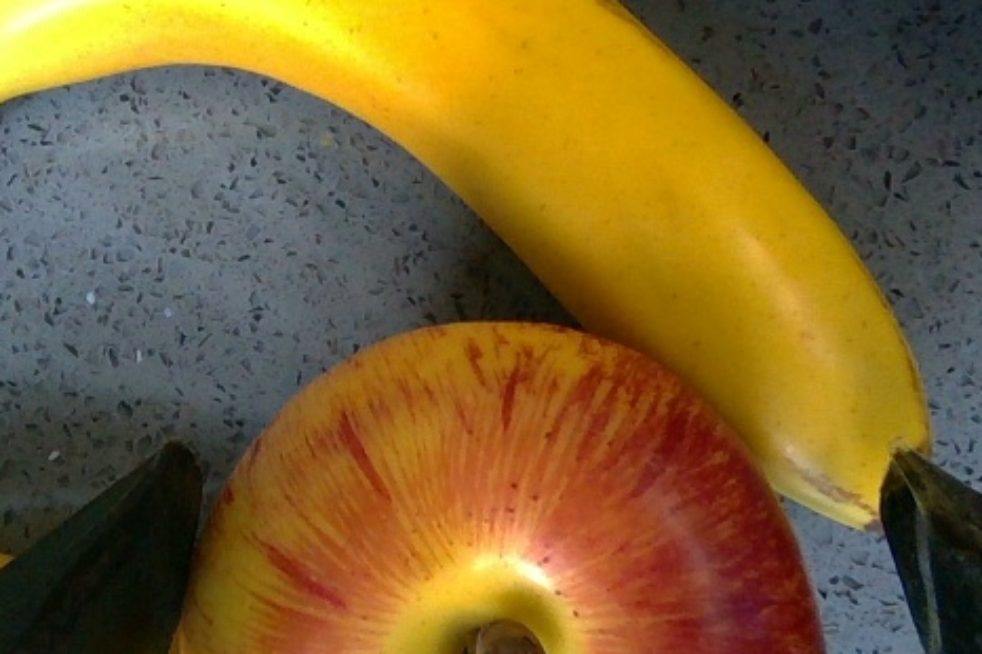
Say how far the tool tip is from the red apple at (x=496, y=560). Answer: About 0.019 meters
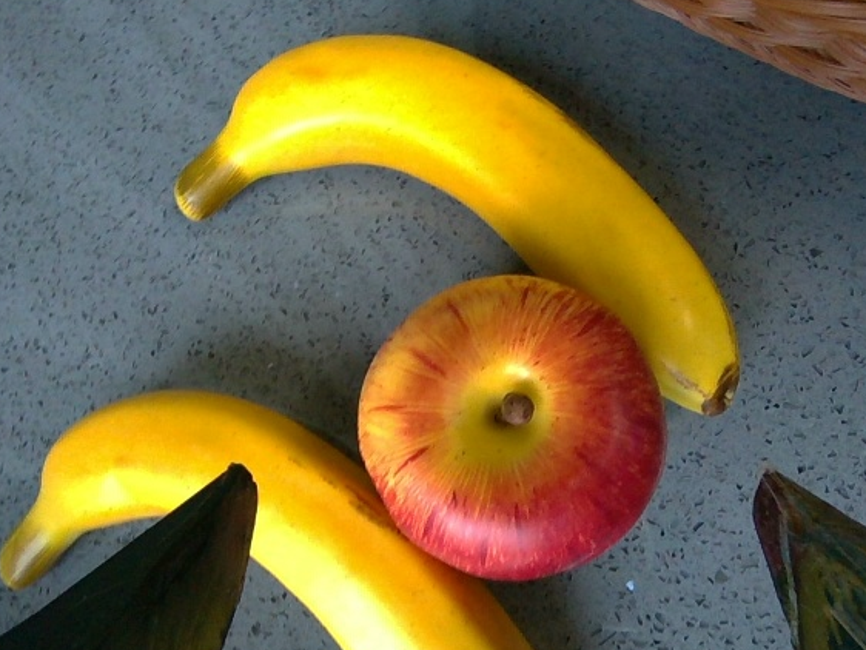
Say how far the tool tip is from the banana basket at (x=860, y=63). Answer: About 0.181 meters
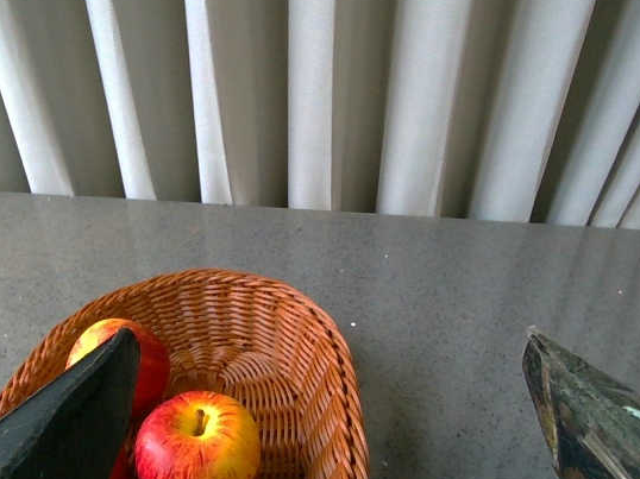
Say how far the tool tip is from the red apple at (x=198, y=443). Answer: About 0.190 meters
